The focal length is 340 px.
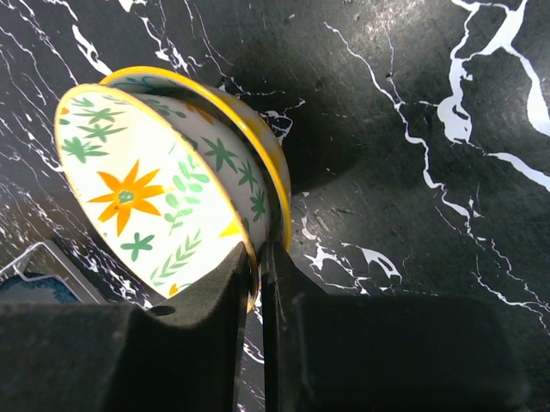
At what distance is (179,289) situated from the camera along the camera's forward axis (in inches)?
7.51

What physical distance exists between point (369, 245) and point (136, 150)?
14.2 centimetres

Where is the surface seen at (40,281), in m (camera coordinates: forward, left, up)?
(0.397, 0.279, -0.086)

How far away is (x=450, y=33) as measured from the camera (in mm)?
127

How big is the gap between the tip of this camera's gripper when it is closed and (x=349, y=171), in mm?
65

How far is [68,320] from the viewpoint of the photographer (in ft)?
0.105

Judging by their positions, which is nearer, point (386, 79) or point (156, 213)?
point (386, 79)

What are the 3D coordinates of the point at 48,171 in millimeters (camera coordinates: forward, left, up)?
(325, 220, 37)

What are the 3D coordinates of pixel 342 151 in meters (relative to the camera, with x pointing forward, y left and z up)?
(0.172, -0.034, 0.029)

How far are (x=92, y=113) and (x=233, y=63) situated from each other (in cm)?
7.3

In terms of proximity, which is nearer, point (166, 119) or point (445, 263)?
point (166, 119)

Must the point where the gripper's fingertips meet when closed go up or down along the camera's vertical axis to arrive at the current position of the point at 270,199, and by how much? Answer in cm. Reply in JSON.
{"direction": "up", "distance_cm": 2.1}

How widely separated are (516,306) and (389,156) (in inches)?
3.99

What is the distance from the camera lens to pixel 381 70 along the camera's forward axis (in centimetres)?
14.5

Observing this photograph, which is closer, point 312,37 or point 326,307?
point 326,307

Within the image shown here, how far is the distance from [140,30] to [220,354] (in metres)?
0.189

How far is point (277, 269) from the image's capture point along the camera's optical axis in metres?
0.104

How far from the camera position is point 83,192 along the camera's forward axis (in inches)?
7.14

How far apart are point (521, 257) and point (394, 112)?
91 mm

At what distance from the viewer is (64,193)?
1.088 ft

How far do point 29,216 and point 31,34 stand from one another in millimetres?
243

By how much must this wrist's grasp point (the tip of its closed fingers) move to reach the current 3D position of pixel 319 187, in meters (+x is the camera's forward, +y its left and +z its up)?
(0.041, -0.033, 0.029)

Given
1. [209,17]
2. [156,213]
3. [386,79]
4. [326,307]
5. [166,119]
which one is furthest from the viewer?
[156,213]

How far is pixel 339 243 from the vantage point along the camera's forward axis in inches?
7.99

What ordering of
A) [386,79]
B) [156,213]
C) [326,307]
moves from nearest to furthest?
[326,307]
[386,79]
[156,213]

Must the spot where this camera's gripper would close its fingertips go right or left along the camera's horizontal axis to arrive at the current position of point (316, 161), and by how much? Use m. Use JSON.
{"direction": "right", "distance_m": 0.030}

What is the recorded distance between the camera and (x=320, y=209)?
7.77 inches
